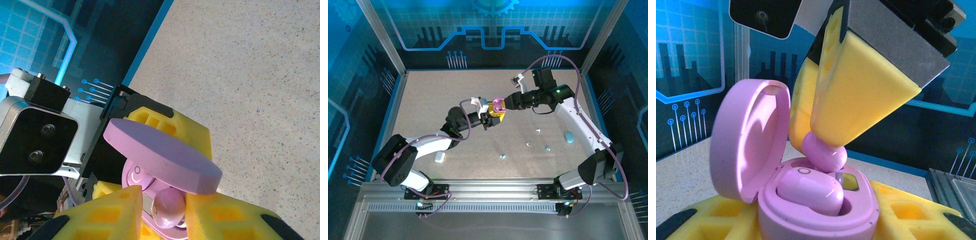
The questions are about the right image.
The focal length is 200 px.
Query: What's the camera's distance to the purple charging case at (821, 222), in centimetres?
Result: 4.9 cm
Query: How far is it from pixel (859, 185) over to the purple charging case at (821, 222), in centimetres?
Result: 2.6 cm
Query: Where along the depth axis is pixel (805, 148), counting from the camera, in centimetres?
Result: 8.1 cm
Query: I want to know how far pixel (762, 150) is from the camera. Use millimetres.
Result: 86 mm
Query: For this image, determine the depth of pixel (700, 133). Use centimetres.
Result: 65.1 cm
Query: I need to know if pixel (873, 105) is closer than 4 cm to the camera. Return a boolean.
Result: False
